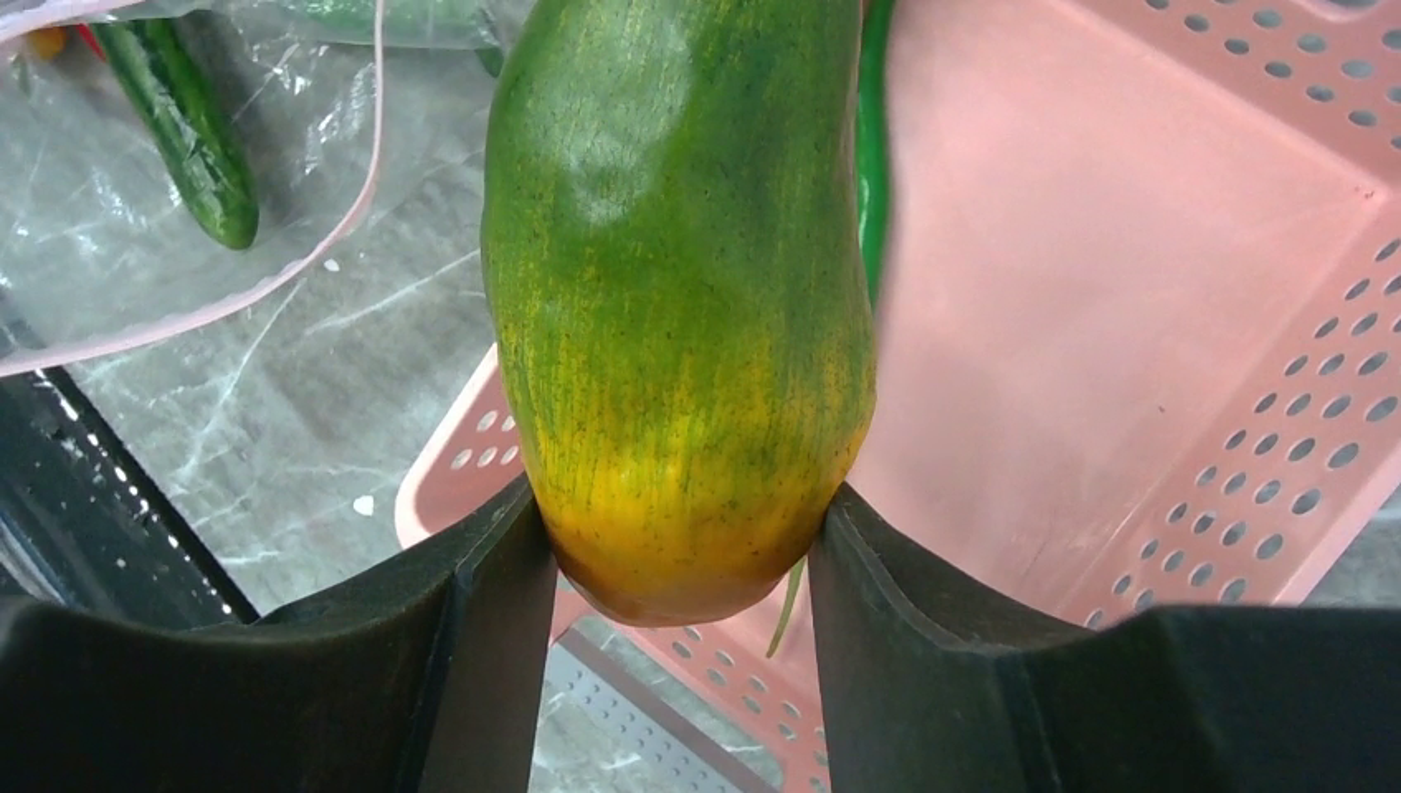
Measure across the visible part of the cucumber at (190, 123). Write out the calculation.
Physical span ≈ 3.1 cm
Endpoints: (155, 143), (219, 108)
Span in pixels = √((219 − 155)² + (143 − 108)²) = 73 px
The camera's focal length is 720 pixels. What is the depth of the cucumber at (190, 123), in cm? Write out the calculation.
Distance = focal length × physical span / span in pixels = 720 × 3.1 / 73 = 30.6 cm
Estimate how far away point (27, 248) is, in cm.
34.3
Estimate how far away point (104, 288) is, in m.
0.335
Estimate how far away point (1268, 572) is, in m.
0.181
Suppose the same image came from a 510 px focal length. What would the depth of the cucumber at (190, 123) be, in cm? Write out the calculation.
Distance = focal length × physical span / span in pixels = 510 × 3.1 / 73 = 21.7 cm
